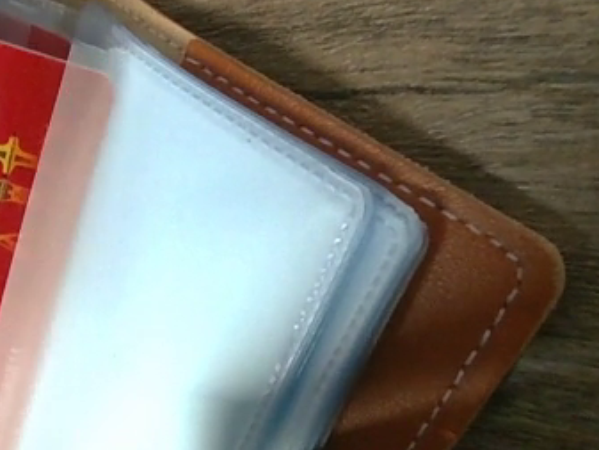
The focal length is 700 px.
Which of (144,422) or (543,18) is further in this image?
(144,422)

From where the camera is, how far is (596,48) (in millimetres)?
75

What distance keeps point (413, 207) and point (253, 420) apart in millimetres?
35

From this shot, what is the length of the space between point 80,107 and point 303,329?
49mm

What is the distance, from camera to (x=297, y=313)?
0.281 ft

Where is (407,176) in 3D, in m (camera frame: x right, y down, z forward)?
(0.012, -0.005, 0.083)

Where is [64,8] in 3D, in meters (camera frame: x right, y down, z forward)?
(-0.036, -0.033, 0.104)

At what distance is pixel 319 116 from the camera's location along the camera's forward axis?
0.089 m

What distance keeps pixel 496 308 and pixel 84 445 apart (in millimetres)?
73

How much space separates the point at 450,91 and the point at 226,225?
3.2cm

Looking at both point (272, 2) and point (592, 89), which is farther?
point (272, 2)

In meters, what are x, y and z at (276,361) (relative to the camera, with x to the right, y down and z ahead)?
(-0.003, 0.018, 0.088)

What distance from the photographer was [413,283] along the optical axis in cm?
8.2

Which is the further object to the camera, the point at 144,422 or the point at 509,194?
the point at 144,422

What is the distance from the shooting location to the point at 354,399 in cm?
8.7

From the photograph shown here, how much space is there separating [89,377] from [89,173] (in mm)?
34

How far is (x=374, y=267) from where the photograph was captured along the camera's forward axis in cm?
8.0

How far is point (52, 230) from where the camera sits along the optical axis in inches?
4.34

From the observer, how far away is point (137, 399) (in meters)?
0.104

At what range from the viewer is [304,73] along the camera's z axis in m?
0.095

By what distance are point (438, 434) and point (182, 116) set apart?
0.052 meters
